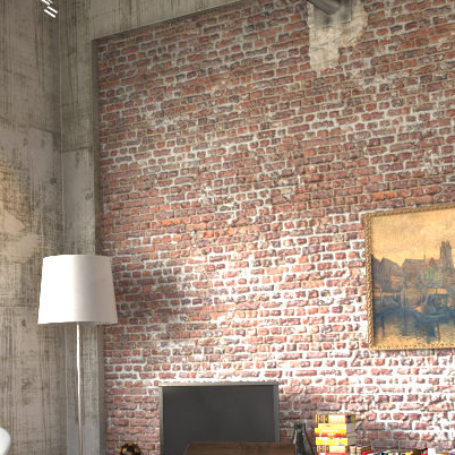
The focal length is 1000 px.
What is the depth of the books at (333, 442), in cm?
771.5
